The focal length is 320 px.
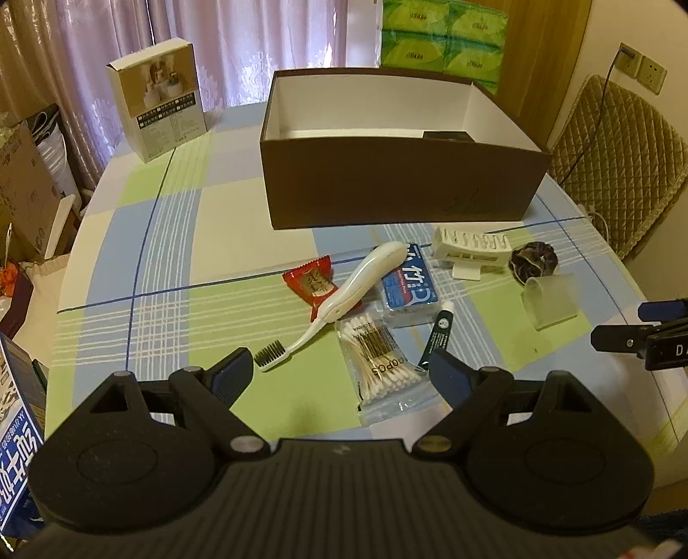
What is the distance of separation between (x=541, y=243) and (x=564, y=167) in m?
0.70

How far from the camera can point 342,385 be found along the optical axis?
0.27 m

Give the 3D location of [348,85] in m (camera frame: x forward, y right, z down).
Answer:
(0.456, 0.011, -0.306)

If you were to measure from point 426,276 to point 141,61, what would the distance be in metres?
0.51

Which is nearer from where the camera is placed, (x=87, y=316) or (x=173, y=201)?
(x=87, y=316)

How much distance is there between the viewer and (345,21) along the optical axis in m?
1.08

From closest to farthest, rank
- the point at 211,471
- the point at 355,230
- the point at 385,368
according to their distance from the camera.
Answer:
the point at 211,471
the point at 385,368
the point at 355,230

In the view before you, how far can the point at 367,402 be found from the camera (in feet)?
0.81

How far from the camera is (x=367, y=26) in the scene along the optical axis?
3.535 ft

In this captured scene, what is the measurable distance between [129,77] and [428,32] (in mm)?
538

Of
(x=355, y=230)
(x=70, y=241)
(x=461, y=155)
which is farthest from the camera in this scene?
(x=70, y=241)

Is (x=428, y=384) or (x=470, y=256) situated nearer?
(x=428, y=384)

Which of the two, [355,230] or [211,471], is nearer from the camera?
[211,471]

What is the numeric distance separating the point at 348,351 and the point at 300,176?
0.584 feet

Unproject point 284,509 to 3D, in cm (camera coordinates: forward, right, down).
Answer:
(4.2, -0.9, 3.9)

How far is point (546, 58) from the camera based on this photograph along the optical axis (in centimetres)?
62.5

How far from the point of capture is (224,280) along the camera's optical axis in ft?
1.08

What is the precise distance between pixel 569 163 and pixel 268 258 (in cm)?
94.5

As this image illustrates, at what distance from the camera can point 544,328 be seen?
301 mm

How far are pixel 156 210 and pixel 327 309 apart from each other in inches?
11.66

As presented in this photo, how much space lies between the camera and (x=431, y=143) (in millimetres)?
295

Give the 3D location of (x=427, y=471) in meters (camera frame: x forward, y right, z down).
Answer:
(0.052, 0.016, 0.038)

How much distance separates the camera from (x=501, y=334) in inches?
11.78
